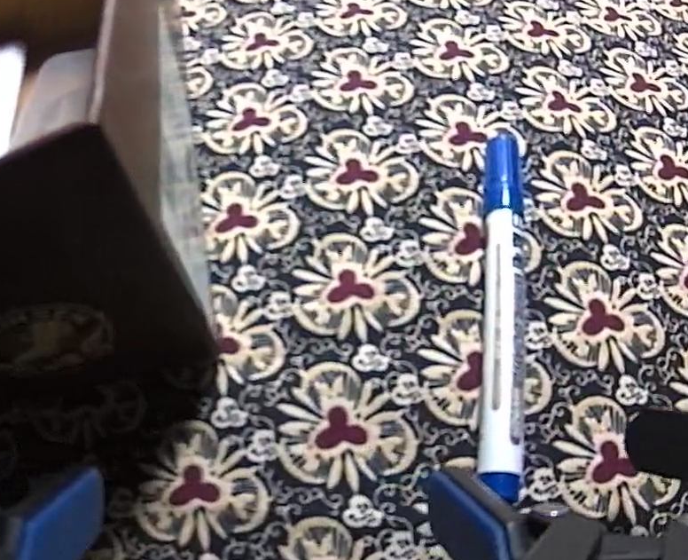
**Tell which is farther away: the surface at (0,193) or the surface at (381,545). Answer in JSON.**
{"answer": "surface at (381,545)"}

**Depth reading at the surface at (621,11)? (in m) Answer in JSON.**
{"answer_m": 0.304}

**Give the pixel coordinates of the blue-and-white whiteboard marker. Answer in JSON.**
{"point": [501, 294]}

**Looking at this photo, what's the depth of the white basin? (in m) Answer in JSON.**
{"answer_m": null}

